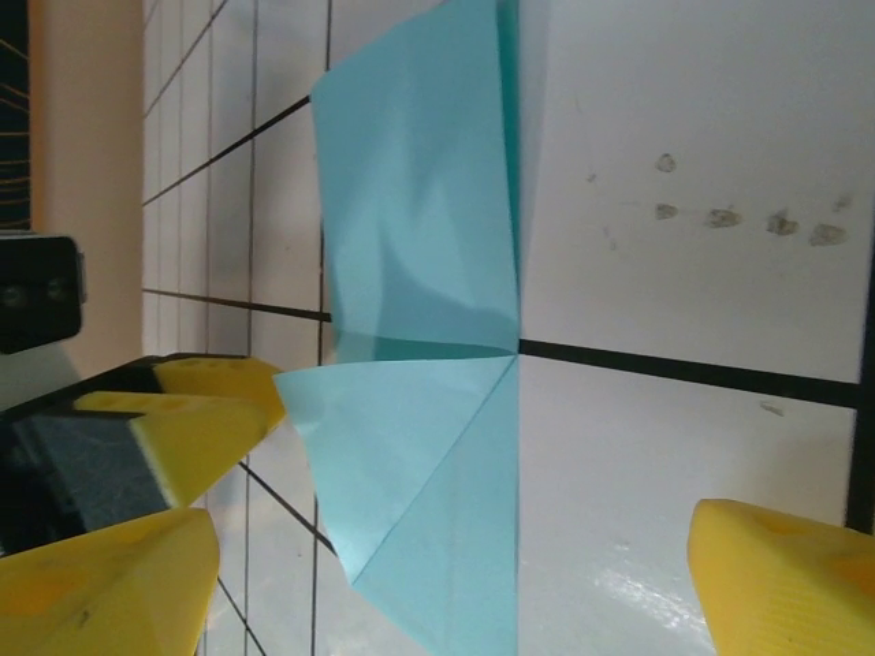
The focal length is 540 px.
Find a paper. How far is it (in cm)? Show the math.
Pixel: (408, 427)
Opposite edges: (396, 620), (400, 26)
Span in pixels = √((400 − 396)² + (620 − 26)²) = 594 px
Real span ≈ 20.9 cm
Distance = focal length × real span / span in pixels = 540 × 20.9 / 594 = 19.0 cm
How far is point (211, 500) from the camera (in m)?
0.401
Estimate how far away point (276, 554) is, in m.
0.293
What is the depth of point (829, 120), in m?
0.086
